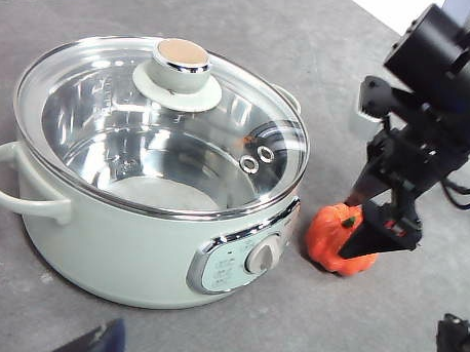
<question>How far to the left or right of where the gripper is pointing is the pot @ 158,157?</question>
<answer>left by 13.3 cm</answer>
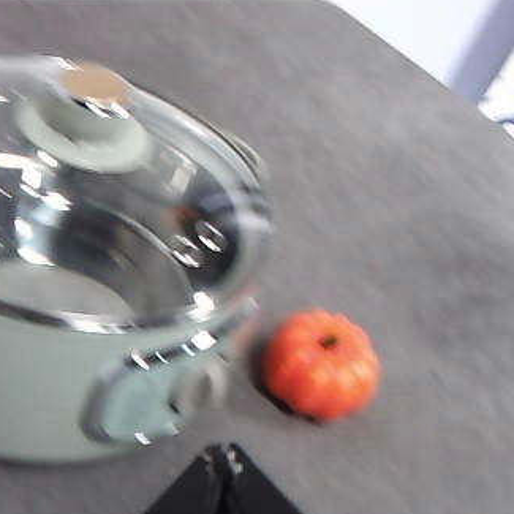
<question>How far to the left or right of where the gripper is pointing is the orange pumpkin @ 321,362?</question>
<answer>right by 6.9 cm</answer>
